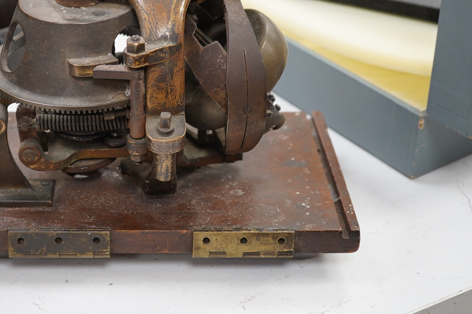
**the camera and the point at (x=168, y=78) less than 31 cm apart?**
nope

**how far away is the dark stained wood base seen at (x=197, y=204) from the metal spring seen at (x=82, y=121)**
8.9 cm

**Can you measure the point at (x=362, y=126) to the hinged plate seen at (x=243, y=243)?**
17.9 cm

